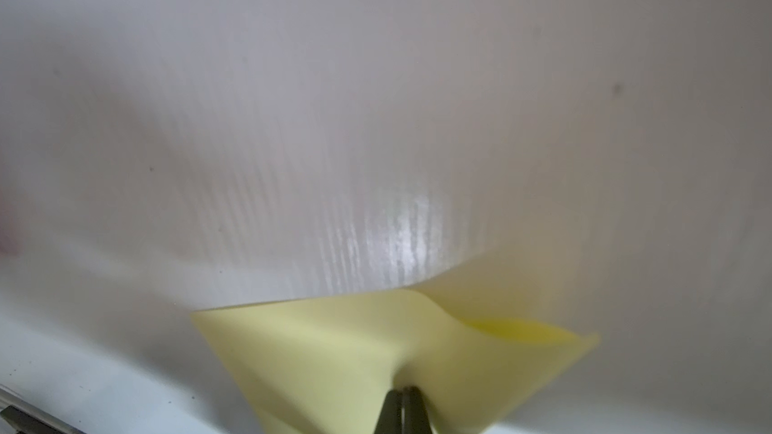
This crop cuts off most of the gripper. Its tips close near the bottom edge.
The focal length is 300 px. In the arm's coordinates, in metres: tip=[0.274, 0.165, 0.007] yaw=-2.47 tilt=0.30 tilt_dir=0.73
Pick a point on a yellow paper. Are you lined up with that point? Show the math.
Yellow paper: pixel (334, 345)
Where the gripper would land: (402, 400)
Error right in the image ~ -0.022 m
Error up in the image ~ 0.017 m
Image right, in the arm's axes = (cos(yaw), sin(yaw)) = (cos(-2.47), sin(-2.47)) = (-0.783, -0.622)
Image up, in the arm's axes = (-sin(yaw), cos(yaw)) = (0.622, -0.783)
Move = error right * image right + error up * image up = -0.022 * (-0.783, -0.622) + 0.017 * (0.622, -0.783) = (0.028, 0.000) m
New position = tip + move = (0.274, 0.165) + (0.028, 0.000) = (0.302, 0.165) m
Length of the move = sqrt(0.028**2 + 0.000**2) = 0.028 m
Lined up (within 0.02 m)? 0.028 >= 0.02, so no
